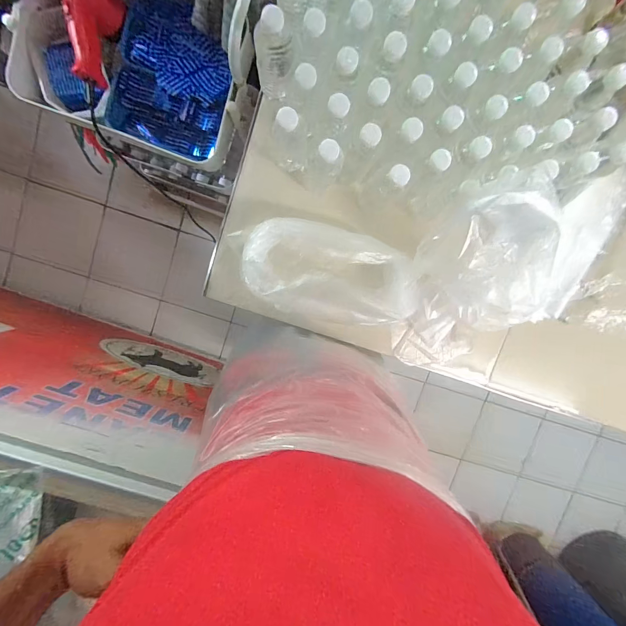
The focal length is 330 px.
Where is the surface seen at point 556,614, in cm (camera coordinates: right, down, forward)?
(95.9, 118.8, 131.8)

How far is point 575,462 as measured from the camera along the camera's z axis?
170.0 cm

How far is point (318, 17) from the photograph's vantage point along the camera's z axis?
0.426m

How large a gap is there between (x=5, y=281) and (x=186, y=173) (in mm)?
1028

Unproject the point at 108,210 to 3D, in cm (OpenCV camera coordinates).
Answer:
(-85.9, -42.9, 140.3)

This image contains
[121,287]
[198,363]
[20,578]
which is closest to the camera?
[20,578]

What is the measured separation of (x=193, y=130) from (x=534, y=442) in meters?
1.989

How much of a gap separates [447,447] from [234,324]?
1.206 metres

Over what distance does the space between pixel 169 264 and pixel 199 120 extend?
87.1cm

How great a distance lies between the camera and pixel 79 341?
1.071 meters

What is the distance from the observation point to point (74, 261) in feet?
4.726

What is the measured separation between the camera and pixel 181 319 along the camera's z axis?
151.0 centimetres

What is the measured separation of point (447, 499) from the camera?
0.278 m

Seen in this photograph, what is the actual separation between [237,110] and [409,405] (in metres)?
1.368

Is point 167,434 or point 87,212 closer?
point 167,434

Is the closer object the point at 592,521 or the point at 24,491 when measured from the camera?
the point at 24,491

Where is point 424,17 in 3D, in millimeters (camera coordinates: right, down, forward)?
(158, -419, 474)

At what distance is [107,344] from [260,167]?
0.877 meters

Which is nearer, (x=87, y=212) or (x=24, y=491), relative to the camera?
(x=24, y=491)

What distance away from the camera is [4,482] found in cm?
55.3

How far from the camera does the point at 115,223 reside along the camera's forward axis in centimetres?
141.8

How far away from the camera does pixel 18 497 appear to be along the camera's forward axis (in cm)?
55.6

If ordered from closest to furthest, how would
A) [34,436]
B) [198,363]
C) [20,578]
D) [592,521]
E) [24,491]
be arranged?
[20,578]
[24,491]
[34,436]
[198,363]
[592,521]
